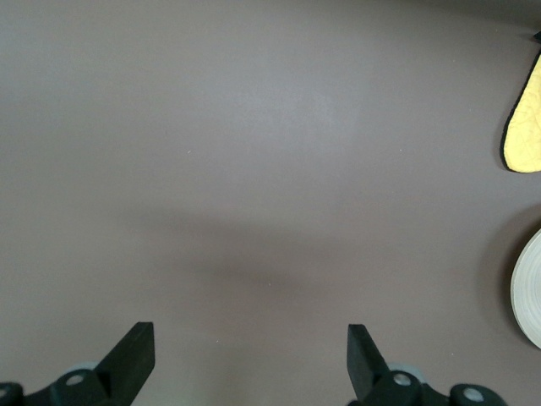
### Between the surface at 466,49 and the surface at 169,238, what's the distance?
Approx. 61.0 cm

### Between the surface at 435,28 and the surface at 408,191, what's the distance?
Approx. 27.7 cm

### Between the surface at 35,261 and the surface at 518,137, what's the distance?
Approx. 88.8 cm

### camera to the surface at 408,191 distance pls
Approx. 58.5 cm

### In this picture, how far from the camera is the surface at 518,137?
Approx. 55.7 cm

